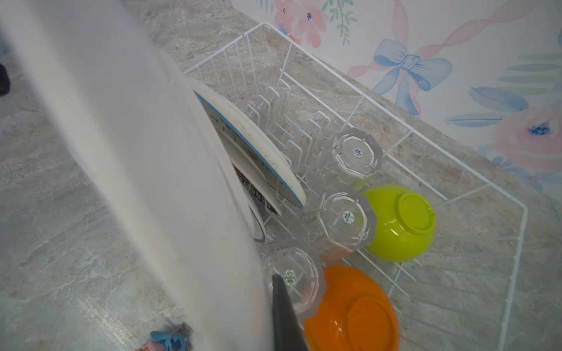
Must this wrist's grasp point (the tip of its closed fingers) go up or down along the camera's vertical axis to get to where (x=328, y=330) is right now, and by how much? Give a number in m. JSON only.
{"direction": "down", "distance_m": 0.104}

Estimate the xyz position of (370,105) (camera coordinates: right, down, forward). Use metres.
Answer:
(0.240, -0.150, 0.449)

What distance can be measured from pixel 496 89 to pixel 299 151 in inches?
14.65

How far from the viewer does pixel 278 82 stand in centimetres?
44.2

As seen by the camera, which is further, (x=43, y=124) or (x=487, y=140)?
(x=487, y=140)

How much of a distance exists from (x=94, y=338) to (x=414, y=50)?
2.209 feet

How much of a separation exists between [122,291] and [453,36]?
648mm

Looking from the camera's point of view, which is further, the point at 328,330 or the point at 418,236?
the point at 418,236

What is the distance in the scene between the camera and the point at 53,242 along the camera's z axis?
27.3 cm

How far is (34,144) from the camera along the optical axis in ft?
1.06

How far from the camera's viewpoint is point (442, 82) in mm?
398

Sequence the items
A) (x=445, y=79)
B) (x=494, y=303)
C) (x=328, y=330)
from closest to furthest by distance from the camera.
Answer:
(x=328, y=330) → (x=494, y=303) → (x=445, y=79)

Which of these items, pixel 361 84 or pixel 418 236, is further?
pixel 361 84

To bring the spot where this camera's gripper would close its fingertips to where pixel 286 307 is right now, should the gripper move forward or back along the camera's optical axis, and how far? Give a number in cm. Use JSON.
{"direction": "back", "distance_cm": 2.2}

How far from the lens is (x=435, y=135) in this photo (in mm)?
436

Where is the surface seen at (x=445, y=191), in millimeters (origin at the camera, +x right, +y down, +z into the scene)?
(350, 29, 382)

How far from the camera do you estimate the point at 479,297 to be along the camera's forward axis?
0.31 metres

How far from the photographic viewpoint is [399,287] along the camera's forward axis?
0.30 metres

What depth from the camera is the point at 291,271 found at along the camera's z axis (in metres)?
0.19

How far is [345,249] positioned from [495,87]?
1.412 ft

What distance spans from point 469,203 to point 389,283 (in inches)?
9.41

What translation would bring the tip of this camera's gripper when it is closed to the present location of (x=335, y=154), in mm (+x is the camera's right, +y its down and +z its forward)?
(89, -76, 156)

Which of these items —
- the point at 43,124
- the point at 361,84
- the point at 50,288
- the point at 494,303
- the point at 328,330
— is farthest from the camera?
the point at 361,84

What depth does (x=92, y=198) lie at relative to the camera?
0.30 meters

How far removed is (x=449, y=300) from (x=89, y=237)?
54.6cm

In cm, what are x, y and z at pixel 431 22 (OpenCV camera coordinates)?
(29.6, -25.6, 35.1)

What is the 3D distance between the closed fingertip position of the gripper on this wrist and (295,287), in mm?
107
